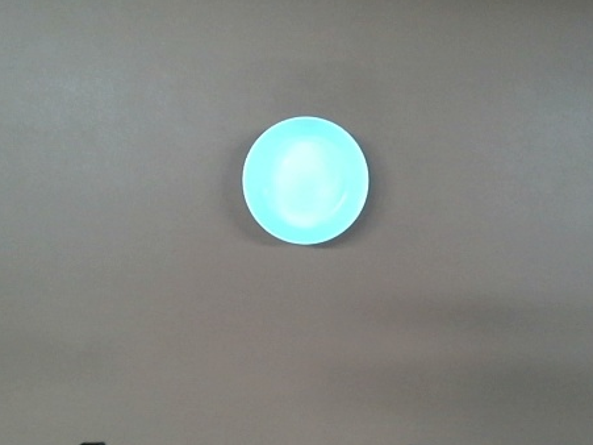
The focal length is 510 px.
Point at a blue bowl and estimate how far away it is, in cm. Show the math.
Position in the image: (305, 181)
Edges: (305, 116), (305, 245)
Span in the image = 245 - 116 = 129 px
Actual span ≈ 12.6 cm
Depth = focal length * actual span / span in the image = 510 * 12.6 / 129 = 49.8 cm
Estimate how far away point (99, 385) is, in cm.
57.3
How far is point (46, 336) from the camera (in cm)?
56.5
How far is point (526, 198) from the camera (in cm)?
52.7
